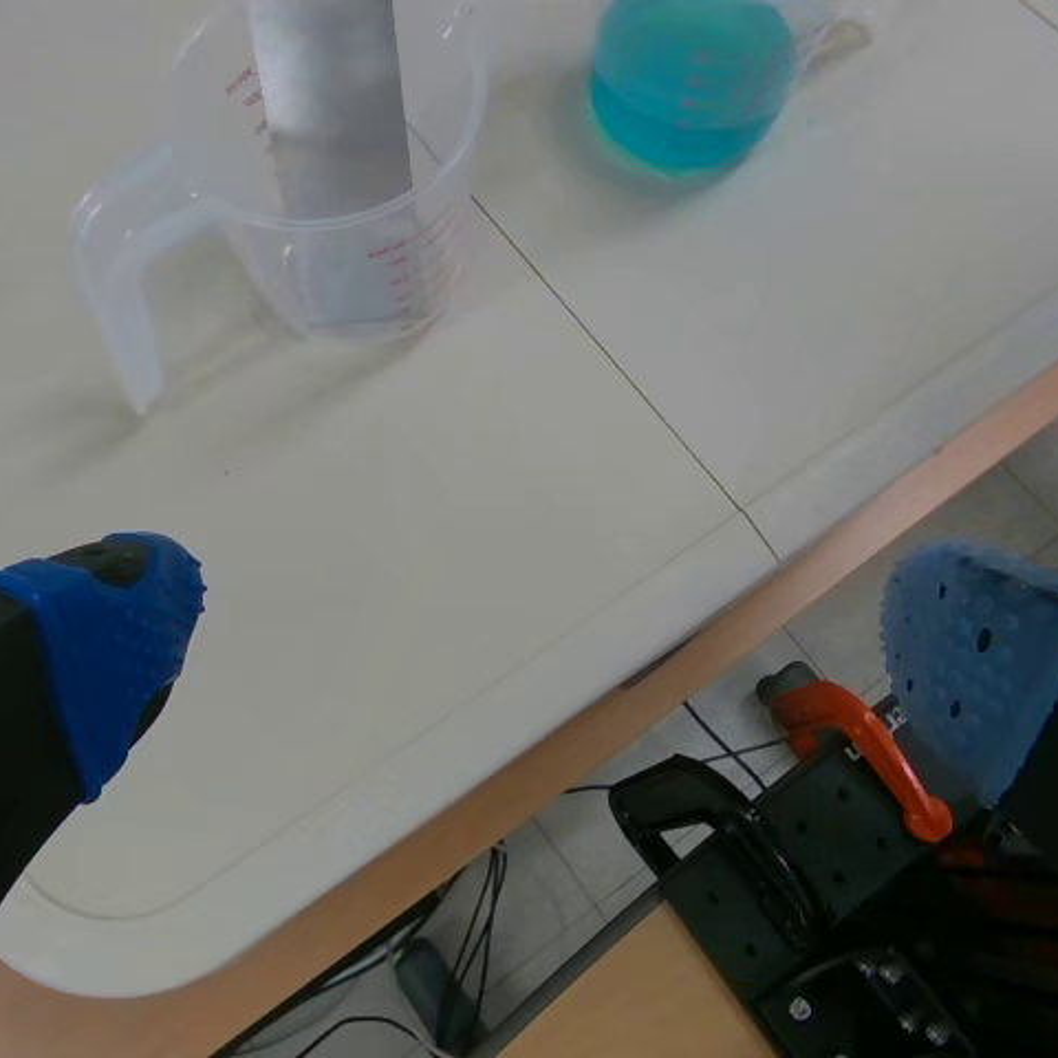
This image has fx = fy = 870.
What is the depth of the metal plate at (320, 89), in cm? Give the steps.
Real span: about 4.3 cm
Edges: (265, 111), (403, 95)
Apparent span = sqrt((403 - 265)^2 + (111 - 95)^2) = 139 px
Depth = focal length * real span / apparent span = 870 * 4.3 / 139 = 26.9 cm
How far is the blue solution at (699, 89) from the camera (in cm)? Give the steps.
Real span: about 7.4 cm
Edges: (591, 89), (792, 89)
Apparent span = 792 - 591 = 201 px
Depth = focal length * real span / apparent span = 870 * 7.4 / 201 = 32.0 cm
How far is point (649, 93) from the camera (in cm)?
30.5
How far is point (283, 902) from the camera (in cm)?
25.1
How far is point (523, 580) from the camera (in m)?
0.28
